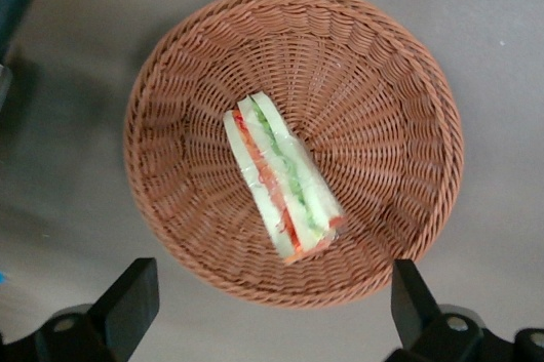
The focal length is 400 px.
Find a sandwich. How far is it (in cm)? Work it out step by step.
Pixel: (283, 185)
Endpoints: (250, 188), (311, 161)
Size in pixels = √((311 - 250)² + (188 - 161)²) = 67 px
Actual size ≈ 5.2 cm
Depth = focal length · actual size / size in pixels = 400 · 5.2 / 67 = 31.0 cm
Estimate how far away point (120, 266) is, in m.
0.447
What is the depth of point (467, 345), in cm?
9.6
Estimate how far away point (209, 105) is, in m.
0.375
